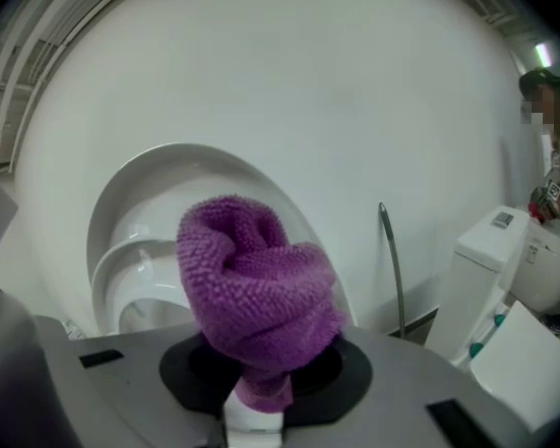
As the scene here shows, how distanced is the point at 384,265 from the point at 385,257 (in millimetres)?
34

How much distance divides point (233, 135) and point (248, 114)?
7.6 cm

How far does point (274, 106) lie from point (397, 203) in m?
0.488

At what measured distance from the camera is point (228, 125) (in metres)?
0.387

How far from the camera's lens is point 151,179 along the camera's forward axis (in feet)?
0.503

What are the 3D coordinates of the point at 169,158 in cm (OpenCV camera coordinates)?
(-12.7, -7.9, 14.8)

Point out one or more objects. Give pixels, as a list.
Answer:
- wad (256, 291)

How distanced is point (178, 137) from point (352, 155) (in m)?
0.525

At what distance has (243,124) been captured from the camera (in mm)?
389

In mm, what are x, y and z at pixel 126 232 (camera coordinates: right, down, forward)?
(-209, 8, 152)

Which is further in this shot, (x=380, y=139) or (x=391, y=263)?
(x=391, y=263)

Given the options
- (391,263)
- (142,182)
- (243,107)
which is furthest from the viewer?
(391,263)

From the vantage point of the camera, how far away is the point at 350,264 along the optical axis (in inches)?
19.53

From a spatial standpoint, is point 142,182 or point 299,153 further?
point 299,153

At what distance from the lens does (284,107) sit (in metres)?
0.382

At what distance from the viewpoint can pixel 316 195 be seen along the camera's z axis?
44.2 cm

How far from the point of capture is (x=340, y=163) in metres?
0.424

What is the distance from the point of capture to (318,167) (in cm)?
42.4
